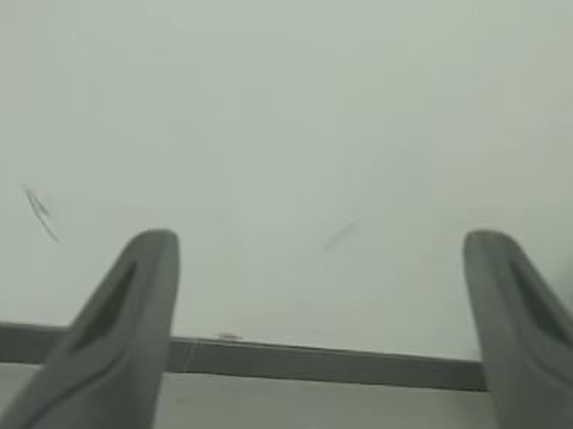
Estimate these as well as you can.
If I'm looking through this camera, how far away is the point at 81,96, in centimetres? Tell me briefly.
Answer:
Along the camera's viewing axis, the point at 81,96 is 52.6 cm out.
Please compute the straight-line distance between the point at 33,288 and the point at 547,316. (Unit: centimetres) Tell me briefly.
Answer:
From the point at 33,288 to the point at 547,316 it is 60.4 cm.
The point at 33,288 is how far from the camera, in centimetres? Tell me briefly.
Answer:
The point at 33,288 lies at roughly 63.6 cm from the camera.
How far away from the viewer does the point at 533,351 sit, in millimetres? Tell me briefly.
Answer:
In camera coordinates, the point at 533,351 has a depth of 79 mm.
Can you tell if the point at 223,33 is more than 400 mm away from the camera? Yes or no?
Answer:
Yes
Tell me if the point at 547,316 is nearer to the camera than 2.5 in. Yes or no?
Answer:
No
